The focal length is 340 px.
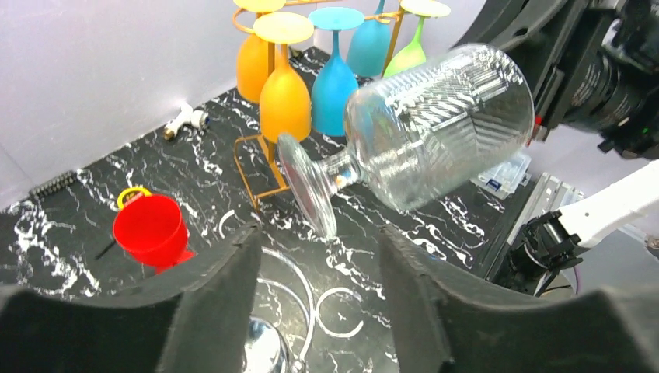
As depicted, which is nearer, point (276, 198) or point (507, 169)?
point (276, 198)

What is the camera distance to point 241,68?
0.545m

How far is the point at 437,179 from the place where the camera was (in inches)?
6.28

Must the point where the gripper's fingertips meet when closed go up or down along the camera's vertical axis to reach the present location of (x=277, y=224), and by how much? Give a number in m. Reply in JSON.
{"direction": "down", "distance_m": 0.049}

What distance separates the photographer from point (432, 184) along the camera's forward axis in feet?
0.526

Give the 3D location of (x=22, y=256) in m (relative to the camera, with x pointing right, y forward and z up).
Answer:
(-0.494, 0.544, -0.110)

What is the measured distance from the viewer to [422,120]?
149 millimetres

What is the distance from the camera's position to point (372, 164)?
159mm

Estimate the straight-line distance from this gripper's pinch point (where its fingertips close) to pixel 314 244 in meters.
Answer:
0.486

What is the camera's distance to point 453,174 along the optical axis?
0.161 metres

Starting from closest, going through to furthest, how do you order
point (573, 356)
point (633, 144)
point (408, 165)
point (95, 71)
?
point (573, 356) → point (408, 165) → point (633, 144) → point (95, 71)

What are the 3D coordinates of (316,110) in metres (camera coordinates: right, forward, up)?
(-0.010, 0.527, 0.124)

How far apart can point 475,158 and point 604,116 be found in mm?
170

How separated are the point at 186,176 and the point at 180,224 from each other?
0.278 meters

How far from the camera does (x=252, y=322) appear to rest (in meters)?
0.512

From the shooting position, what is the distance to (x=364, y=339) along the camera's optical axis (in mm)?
534

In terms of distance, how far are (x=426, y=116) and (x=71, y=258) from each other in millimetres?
634

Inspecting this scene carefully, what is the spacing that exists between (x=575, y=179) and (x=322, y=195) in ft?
2.811

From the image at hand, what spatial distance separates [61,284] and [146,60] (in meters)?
0.429

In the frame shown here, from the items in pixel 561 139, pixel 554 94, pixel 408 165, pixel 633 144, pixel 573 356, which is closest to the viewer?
pixel 573 356

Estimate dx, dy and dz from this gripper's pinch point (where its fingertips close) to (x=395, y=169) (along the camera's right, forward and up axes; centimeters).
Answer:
(3.5, 0.6, 2.7)

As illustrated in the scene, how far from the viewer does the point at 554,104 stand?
0.210 m

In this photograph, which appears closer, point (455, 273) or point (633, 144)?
point (455, 273)

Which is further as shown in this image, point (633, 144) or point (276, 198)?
point (276, 198)

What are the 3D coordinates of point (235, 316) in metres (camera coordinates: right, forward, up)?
(-0.028, 0.106, -0.040)

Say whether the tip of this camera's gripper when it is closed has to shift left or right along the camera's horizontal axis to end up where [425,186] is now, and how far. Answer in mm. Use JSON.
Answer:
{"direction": "right", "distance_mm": 51}

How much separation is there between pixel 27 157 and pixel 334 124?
1.756 feet
